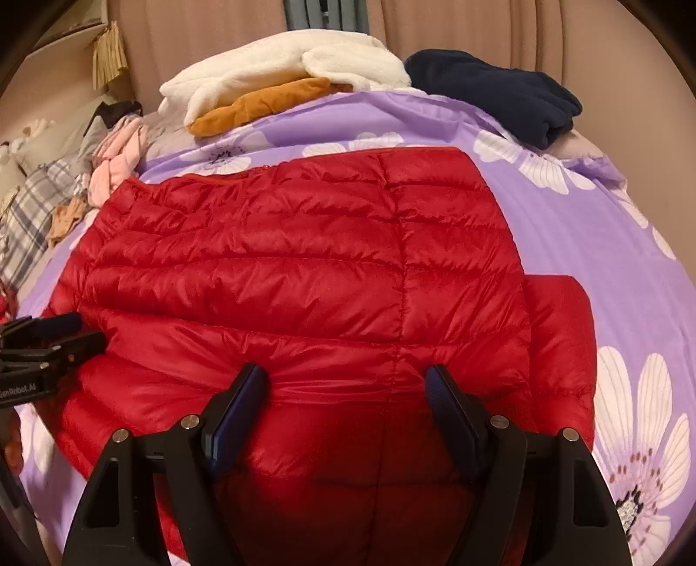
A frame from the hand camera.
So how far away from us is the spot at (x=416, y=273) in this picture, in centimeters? Approximately 11.2 cm.
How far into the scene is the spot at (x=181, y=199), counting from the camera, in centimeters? Roughly 15.6 cm from the viewpoint.
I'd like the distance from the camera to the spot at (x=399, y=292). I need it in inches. 4.2 in or so.
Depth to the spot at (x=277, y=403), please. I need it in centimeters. 10.2 cm from the camera.
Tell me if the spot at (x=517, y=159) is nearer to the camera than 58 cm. Yes
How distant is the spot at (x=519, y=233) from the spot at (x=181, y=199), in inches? approx 11.1 in
